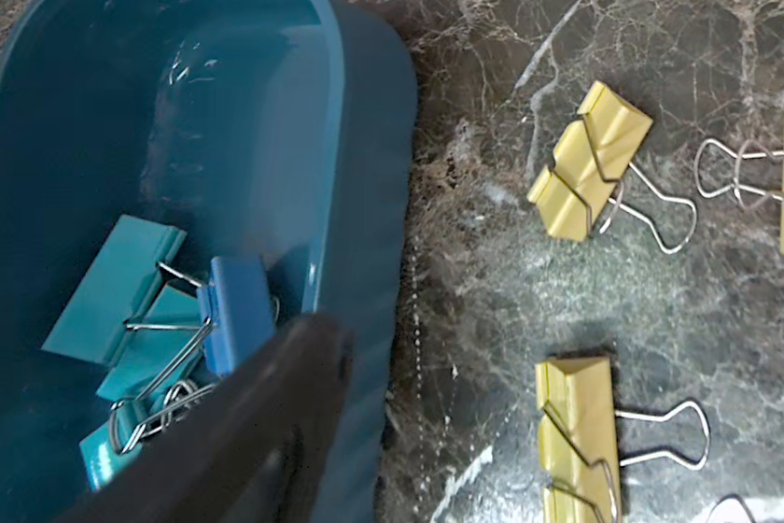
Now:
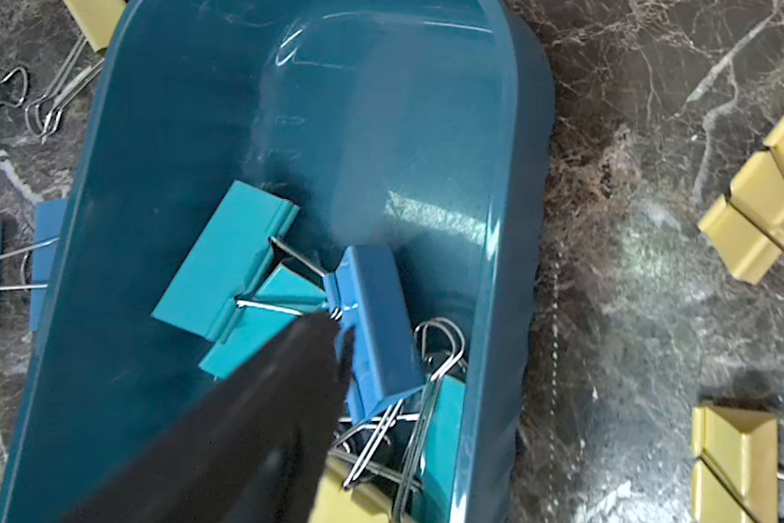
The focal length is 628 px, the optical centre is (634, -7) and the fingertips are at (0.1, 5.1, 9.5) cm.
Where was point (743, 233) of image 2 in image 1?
[559, 196]
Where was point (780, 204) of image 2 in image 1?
[584, 163]
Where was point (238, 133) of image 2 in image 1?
[124, 175]
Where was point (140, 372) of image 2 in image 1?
[38, 418]
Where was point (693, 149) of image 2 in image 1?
[523, 130]
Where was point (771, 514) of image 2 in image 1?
[607, 448]
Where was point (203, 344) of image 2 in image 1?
[97, 371]
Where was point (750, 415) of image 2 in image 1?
[584, 361]
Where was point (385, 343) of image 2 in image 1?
[243, 340]
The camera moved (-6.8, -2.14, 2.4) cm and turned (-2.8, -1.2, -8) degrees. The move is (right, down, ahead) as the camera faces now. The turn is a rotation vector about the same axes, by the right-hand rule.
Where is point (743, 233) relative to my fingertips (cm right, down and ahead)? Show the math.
Match in image 1: (559, 196)
Lens distortion: small
Corrected for the turn = (559, 196) rotated by (2.8, 1.2, 8) degrees = (548, 151)
Shift in x = 548 - 743 = -195 px
Pixels from centre = 548 - 634 = -86 px
Depth = (focal length * move right - pixels from centre * move ahead) / shift = (628 * (-6.8) - (-86) * 2.4) / (-195) = (-4270.4 - (-206.4)) / (-195) = -4064 / (-195) = 20.8 cm
Right of the camera: about 3.6 cm
Down from the camera: about 7.4 cm
From the fingertips = (right, down, depth) - fingertips = (3.6, 7.4, 20.8) - (0.1, 5.1, 9.5) = (3.5, 2.3, 11.3) cm
Between the fingers? no
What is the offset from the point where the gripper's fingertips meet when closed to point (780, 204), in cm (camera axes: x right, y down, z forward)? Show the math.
Match in image 1: (584, 163)
Lens distortion: small
Corrected for the turn = (584, 163) rotated by (2.8, 1.2, 8) degrees = (577, 123)
Shift in x = 577 - 780 = -203 px
Pixels from centre = 577 - 634 = -57 px
Depth = (focal length * move right - pixels from centre * move ahead) / shift = (628 * (-6.8) - (-57) * 2.4) / (-203) = (-4270.4 - (-136.8)) / (-203) = -4133.6 / (-203) = 20.4 cm
Right of the camera: about 4.7 cm
Down from the camera: about 6.4 cm
From the fingertips = (right, down, depth) - fingertips = (4.7, 6.4, 20.4) - (0.1, 5.1, 9.5) = (4.6, 1.3, 10.9) cm
Between the fingers? no
